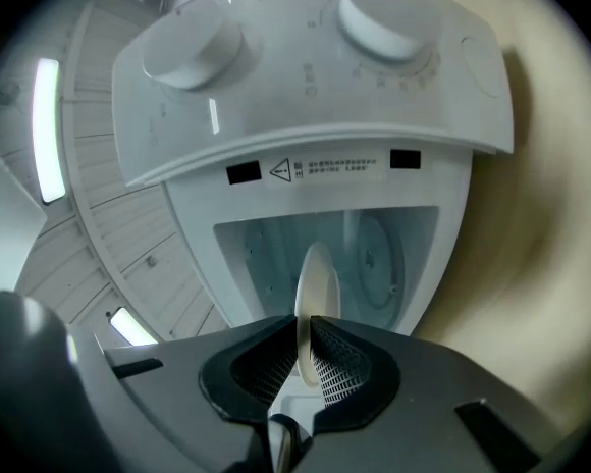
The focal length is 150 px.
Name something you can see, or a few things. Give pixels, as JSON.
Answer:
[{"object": "plate", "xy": [316, 283]}]

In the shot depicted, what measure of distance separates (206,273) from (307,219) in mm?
294

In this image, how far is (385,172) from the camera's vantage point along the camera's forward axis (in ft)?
0.26

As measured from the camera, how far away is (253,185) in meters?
0.09

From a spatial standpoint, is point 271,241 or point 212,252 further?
point 271,241

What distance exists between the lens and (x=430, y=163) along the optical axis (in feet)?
0.24

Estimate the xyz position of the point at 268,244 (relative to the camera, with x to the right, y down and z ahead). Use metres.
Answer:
(-0.060, 0.017, 0.338)

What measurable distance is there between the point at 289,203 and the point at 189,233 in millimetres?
88

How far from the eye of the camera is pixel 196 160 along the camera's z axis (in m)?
0.08

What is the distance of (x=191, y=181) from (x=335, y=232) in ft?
1.17

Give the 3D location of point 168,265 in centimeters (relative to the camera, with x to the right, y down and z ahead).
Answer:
(-178.4, 40.0, 181.0)

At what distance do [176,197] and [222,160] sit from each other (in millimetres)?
49

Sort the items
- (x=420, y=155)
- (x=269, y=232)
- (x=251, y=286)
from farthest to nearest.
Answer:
(x=269, y=232) > (x=251, y=286) > (x=420, y=155)

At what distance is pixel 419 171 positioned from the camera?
0.08 metres

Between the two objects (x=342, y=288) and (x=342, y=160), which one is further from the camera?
(x=342, y=288)

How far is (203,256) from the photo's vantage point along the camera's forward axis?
0.12 metres

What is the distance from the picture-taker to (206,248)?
0.12 m

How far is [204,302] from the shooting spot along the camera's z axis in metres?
2.33
